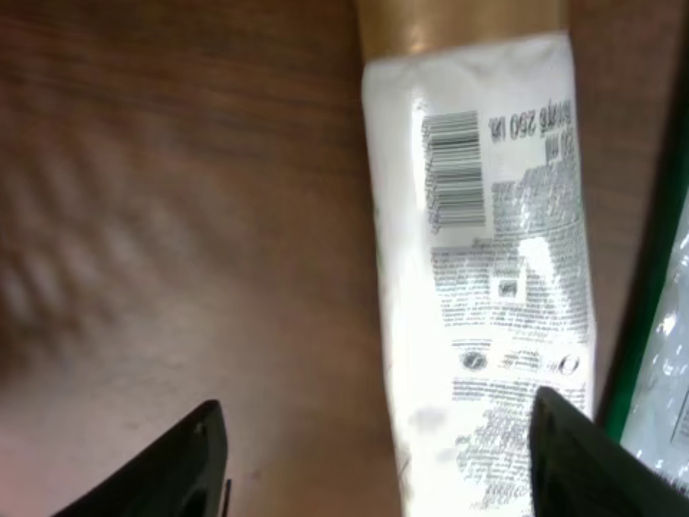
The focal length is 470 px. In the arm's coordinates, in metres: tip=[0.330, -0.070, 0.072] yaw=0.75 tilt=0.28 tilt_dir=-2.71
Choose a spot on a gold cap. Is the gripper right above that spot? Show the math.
Gold cap: pixel (405, 26)
Where the gripper would land: (401, 334)
Gap right in the image ≈ -0.002 m
Gap up in the image ≈ 0.077 m
Image right, in the arm's axes = (cos(yaw), sin(yaw)) = (cos(0.75), sin(0.75)) = (0.732, 0.682)
Image up, in the arm's axes = (-sin(yaw), cos(yaw)) = (-0.682, 0.732)
Move = gap right × image right + gap up × image up = -0.002 × (0.732, 0.682) + 0.077 × (-0.682, 0.732) = (-0.054, 0.055) m
Target = tip + move = (0.330, -0.070) + (-0.054, 0.055) = (0.276, -0.015) m
Distance to move = √((-0.054)² + 0.055²) = 0.077 m
Lined up (within 0.02 m)? 0.077 ≥ 0.02, so no
